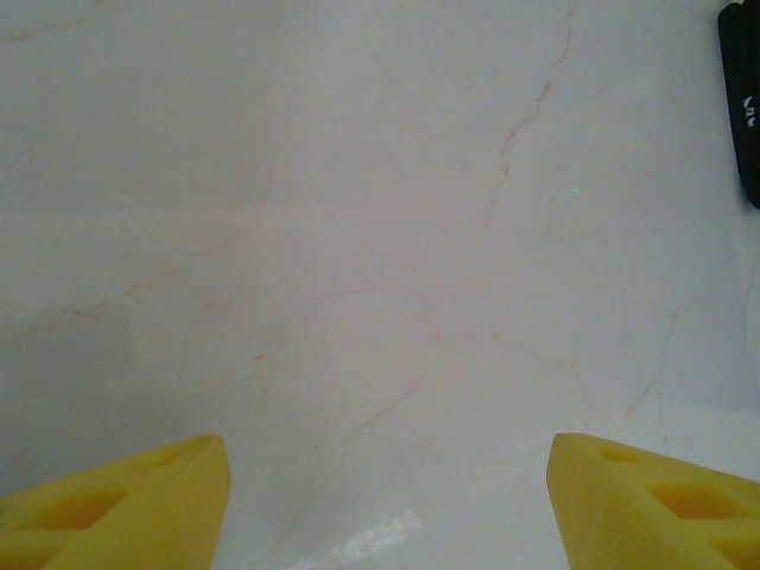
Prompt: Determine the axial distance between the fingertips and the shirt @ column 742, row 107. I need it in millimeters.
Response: approximately 327 millimeters

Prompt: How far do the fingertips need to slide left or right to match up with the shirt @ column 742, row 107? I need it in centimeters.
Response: right 28.5 centimeters

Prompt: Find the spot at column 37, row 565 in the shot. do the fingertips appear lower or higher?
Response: higher

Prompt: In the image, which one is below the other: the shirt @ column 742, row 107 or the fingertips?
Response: the fingertips

